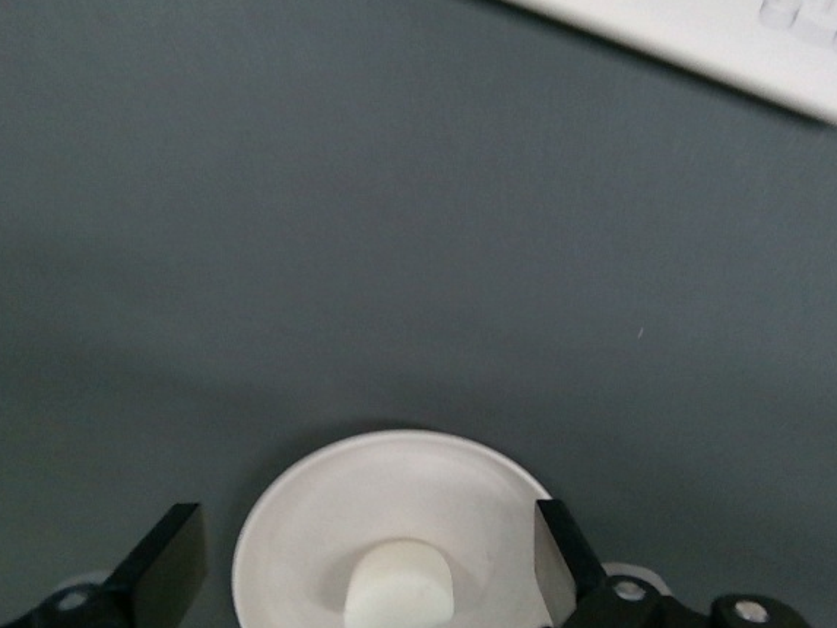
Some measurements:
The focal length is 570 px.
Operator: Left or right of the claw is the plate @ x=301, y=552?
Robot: I'd say left.
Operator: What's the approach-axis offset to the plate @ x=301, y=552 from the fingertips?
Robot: Estimated 16.8 cm.
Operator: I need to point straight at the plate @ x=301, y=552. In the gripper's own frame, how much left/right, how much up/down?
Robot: It's 5.4 cm left and 9.0 cm down in the gripper's frame.
